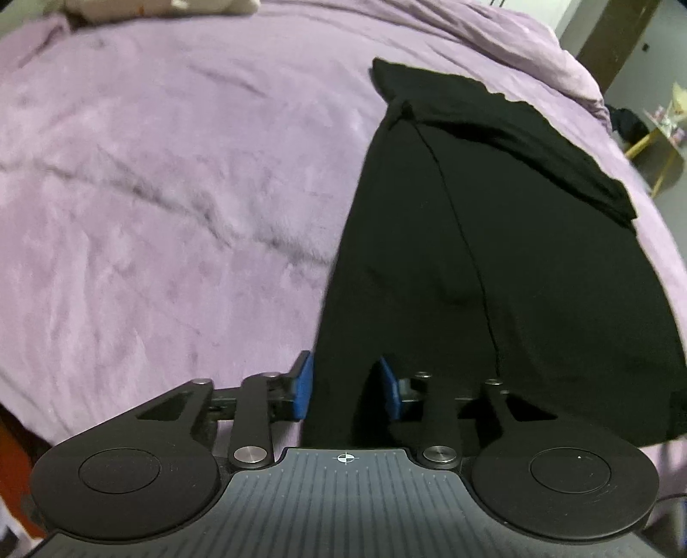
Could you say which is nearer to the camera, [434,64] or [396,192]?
[396,192]

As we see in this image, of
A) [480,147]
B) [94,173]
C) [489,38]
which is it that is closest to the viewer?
[94,173]

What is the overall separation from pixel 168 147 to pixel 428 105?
28.2 cm

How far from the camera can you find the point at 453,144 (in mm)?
287

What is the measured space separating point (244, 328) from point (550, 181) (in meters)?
0.373

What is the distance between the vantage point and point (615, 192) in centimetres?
39.6

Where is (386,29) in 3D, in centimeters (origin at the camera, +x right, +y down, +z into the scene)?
(9.0, -57.5, 54.7)

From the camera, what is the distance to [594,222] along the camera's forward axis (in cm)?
30.4

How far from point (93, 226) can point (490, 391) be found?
23.0cm

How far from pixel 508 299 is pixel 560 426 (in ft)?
0.467

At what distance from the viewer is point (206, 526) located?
0.130ft

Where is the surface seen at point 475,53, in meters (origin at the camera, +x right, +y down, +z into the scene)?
(0.352, -0.630, 0.649)

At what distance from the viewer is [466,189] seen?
0.814ft

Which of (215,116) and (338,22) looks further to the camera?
(338,22)

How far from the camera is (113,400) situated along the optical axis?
4.81 inches

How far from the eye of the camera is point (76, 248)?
14.8cm

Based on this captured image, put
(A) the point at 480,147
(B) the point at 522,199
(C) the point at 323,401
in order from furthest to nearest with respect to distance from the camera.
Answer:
(A) the point at 480,147
(B) the point at 522,199
(C) the point at 323,401

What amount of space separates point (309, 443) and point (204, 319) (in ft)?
0.278

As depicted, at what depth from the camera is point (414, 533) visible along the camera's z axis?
0.041 metres

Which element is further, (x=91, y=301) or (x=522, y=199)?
(x=522, y=199)

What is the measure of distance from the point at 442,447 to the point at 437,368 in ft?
0.294

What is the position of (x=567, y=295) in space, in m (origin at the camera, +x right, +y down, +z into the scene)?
(0.178, 0.008, 0.214)

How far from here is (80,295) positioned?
5.44 inches
